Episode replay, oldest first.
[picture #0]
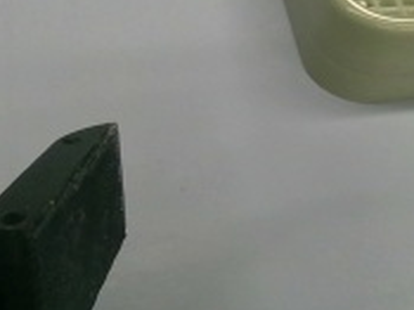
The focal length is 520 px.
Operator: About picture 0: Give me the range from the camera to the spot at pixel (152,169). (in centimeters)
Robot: 15.7
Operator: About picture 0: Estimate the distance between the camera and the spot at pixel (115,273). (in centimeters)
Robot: 14.0
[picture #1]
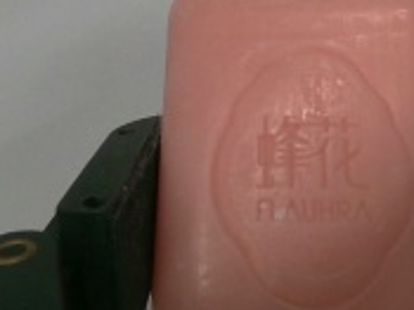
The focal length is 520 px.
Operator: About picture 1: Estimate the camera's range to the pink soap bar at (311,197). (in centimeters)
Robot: 7.9
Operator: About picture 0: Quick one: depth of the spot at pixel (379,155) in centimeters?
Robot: 16.2
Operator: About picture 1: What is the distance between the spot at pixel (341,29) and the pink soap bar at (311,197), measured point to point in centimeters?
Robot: 2.9
